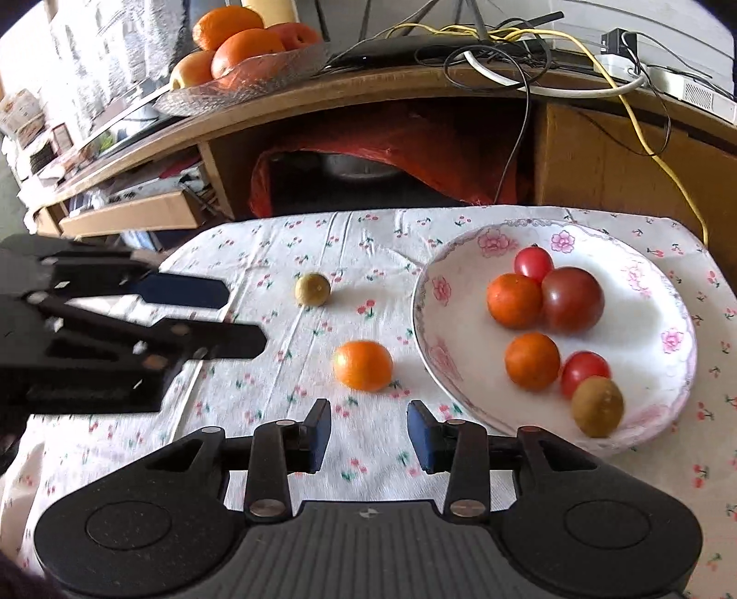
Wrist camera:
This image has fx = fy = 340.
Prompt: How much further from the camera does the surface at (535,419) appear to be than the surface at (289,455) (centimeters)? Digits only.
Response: 5.9

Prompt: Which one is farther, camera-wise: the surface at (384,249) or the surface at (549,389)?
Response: surface at (384,249)

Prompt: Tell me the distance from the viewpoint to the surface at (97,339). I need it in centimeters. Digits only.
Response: 8.7

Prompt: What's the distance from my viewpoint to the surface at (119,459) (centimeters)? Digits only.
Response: 17.1

